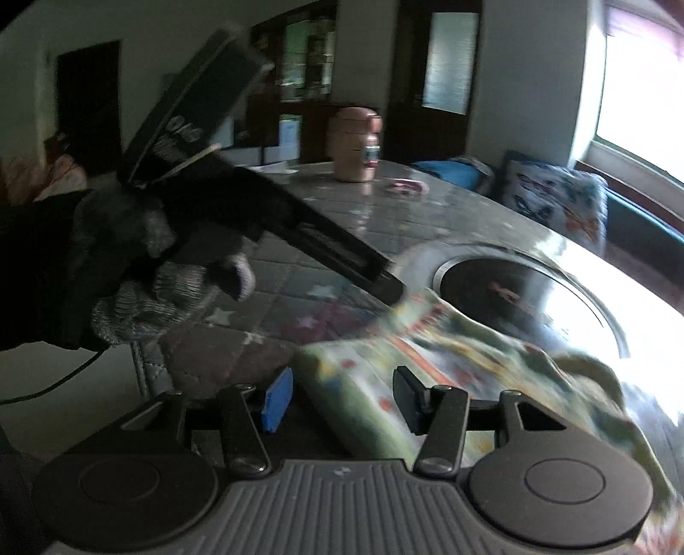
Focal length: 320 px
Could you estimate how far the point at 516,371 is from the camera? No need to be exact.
I'd say 21cm.

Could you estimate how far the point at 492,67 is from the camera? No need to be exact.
I'd say 157cm.

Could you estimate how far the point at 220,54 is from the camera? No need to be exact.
I'd say 10cm.

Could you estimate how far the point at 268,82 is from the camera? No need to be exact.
I'd say 368cm.

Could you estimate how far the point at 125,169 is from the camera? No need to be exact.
I'd say 12cm.

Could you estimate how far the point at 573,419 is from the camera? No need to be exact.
I'd say 17cm.

